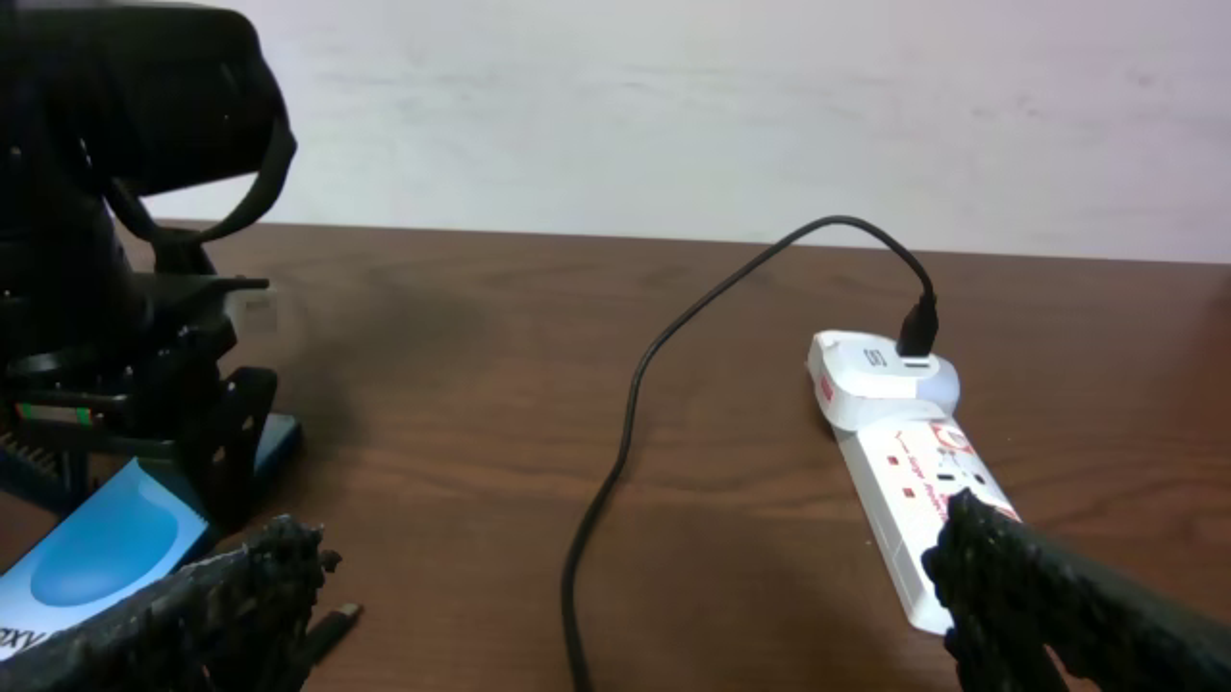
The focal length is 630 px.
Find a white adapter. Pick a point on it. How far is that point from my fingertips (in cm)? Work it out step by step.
Where the fingertips would meet: at (608, 572), depth ≈ 9.5 cm
White adapter: at (887, 395), depth ≈ 33.7 cm
Ahead = object depth - fingertip depth = 33.7 - 9.5 = 24.2 cm
Right of the fingertips ≈ 15.1 cm
Down from the fingertips ≈ -0.7 cm
Total distance = √(ahead² + right² + down²) = √(24.2² + 15.1² + (-0.7)²) = 28.5 cm
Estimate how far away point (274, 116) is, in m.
0.268
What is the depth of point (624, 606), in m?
0.273
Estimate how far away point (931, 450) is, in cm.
32.1
